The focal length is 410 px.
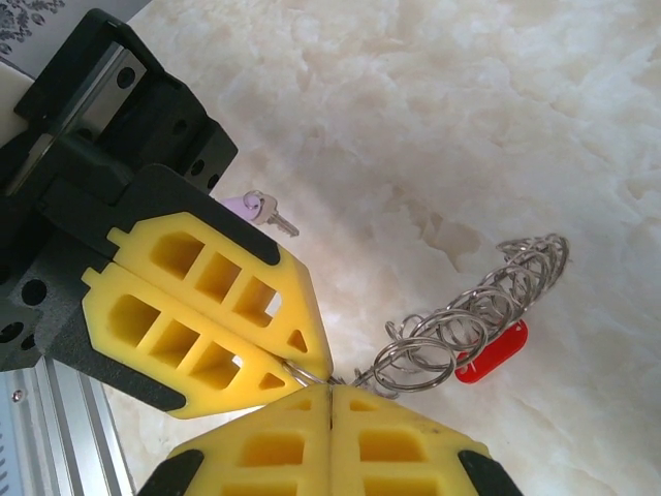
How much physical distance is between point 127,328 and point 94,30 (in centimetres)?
7.9

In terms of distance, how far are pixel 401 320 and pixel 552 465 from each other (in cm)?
10.9

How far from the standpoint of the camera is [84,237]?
96 millimetres

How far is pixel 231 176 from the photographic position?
357 millimetres

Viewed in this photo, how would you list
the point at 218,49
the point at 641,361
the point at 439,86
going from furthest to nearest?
the point at 218,49
the point at 439,86
the point at 641,361

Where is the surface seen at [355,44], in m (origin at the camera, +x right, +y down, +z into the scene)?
(0.023, -0.187, 0.364)

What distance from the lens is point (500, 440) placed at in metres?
0.22

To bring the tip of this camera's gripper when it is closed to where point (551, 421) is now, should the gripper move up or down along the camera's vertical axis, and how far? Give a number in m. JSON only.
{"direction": "down", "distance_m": 0.053}

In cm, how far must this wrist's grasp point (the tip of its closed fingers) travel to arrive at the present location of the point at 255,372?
2.5

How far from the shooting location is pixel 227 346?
0.339ft

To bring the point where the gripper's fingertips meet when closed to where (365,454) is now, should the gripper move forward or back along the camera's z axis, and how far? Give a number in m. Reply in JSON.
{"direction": "back", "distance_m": 0.023}

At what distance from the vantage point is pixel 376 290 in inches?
10.70

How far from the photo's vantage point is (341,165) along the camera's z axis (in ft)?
1.05

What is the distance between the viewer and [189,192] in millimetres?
101

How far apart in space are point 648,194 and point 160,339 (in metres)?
0.27

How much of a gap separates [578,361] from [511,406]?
43 millimetres

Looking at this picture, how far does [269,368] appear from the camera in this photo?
0.11 m

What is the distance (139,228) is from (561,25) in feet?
1.10

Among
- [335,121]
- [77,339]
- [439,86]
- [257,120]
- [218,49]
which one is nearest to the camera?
[77,339]

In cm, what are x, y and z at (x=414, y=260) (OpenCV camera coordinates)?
(5.6, 0.6, 27.0)

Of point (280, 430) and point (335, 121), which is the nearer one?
point (280, 430)

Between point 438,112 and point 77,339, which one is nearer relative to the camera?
point 77,339

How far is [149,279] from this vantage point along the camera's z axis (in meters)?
0.10

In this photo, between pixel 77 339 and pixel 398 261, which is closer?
pixel 77 339

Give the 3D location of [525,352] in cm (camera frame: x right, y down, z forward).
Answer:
(11.0, 5.7, 22.7)

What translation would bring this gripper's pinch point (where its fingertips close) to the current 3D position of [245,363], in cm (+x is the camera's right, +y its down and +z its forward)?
(-2.3, -0.6, 1.3)

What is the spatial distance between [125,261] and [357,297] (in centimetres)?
19.2
